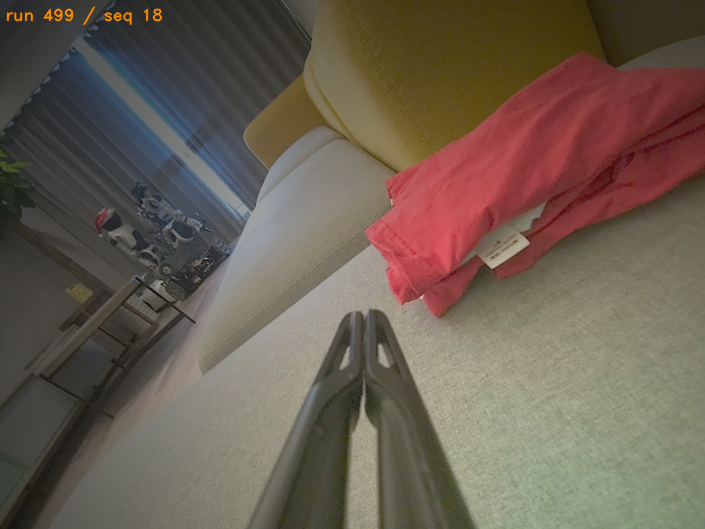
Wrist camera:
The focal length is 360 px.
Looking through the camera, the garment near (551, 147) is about 0.21 m away.
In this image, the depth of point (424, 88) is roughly 0.51 m.
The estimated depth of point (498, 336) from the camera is 0.20 m.
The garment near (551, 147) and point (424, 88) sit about 0.35 m from each other.
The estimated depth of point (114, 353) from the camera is 2.79 m.
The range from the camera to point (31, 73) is 3.03 m.
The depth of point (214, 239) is 3.47 m.
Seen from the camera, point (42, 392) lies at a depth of 2.17 m.
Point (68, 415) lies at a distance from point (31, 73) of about 2.79 m.
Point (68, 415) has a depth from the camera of 2.20 m.
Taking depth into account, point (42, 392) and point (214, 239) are 1.77 m apart.
